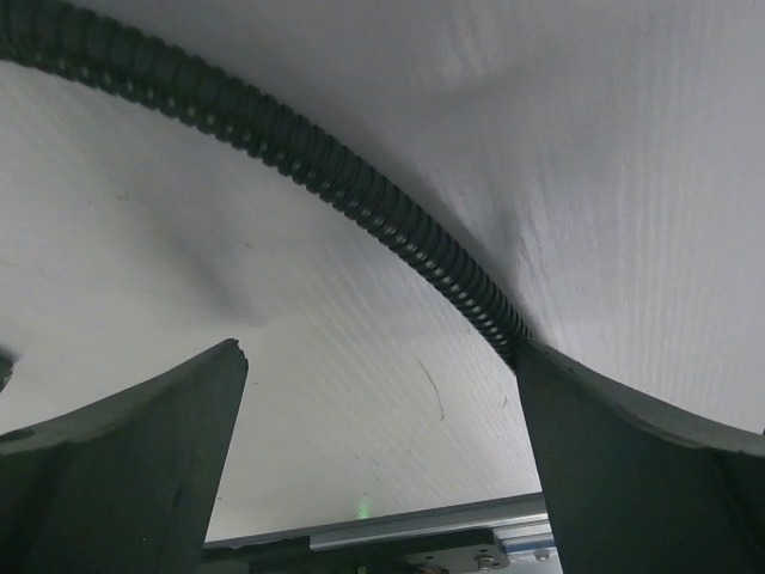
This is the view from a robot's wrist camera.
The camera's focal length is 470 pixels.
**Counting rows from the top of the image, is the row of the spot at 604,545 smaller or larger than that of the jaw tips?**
larger

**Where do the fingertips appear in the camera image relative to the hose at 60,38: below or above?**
below

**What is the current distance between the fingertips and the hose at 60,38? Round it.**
4 in

